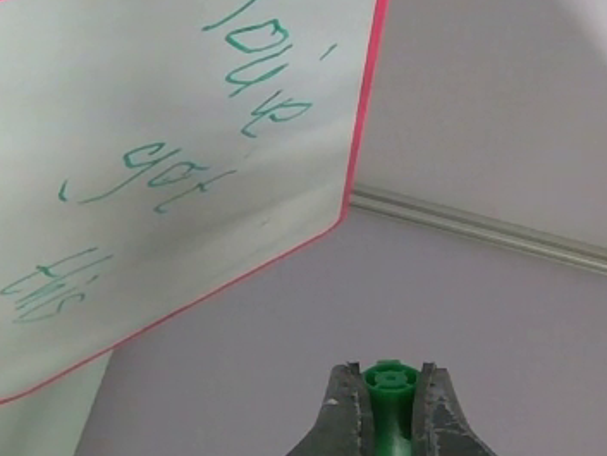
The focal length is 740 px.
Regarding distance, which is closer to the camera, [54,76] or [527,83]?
[54,76]

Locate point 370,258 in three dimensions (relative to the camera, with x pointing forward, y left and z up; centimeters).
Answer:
(102.6, -9.5, -4.4)

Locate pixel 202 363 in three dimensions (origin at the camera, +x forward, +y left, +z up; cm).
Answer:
(95.3, 12.5, -17.3)

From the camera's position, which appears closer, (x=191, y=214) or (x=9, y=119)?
(x=9, y=119)

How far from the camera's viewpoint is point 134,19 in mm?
250

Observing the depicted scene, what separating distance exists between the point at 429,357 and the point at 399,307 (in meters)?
0.079

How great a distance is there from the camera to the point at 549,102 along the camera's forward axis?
0.774m

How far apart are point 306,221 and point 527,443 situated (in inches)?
21.15

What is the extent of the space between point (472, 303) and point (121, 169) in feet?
2.428

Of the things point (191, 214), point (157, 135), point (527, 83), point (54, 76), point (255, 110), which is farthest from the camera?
point (527, 83)

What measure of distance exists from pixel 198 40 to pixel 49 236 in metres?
0.137

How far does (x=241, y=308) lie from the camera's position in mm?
989

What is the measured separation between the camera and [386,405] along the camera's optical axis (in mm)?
117

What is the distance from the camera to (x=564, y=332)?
97.8 cm

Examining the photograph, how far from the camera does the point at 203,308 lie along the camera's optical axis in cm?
98.7

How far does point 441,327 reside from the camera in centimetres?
98.2

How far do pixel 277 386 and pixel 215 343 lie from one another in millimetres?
98

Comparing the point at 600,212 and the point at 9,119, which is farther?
the point at 600,212

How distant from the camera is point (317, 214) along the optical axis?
55.4cm

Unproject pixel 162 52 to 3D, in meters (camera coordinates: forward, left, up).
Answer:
(0.272, 0.048, 0.060)

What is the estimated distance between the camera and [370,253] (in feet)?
3.377

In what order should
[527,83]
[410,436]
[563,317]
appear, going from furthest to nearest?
[563,317]
[527,83]
[410,436]

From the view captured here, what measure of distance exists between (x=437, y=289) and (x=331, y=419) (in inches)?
36.17
